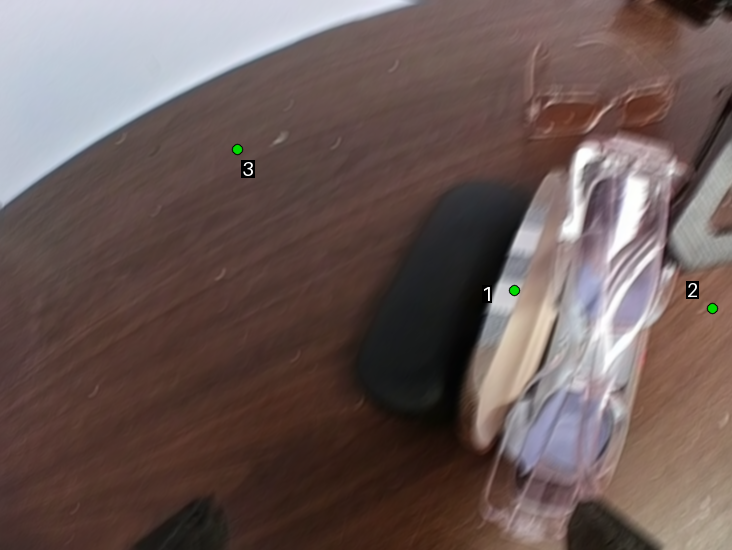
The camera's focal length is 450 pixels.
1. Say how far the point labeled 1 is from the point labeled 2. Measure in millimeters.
~168 mm.
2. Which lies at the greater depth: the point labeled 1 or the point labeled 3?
The point labeled 3.
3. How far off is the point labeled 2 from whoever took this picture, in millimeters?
~231 mm.
